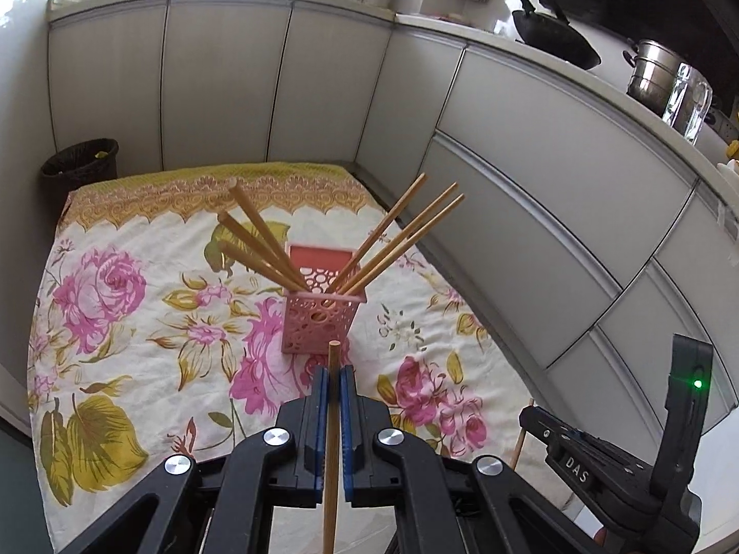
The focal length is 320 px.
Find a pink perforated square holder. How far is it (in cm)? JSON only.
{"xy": [317, 317], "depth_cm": 31.1}
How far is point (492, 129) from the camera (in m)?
0.698
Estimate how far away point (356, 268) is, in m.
0.319
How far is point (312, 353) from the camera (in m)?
0.357
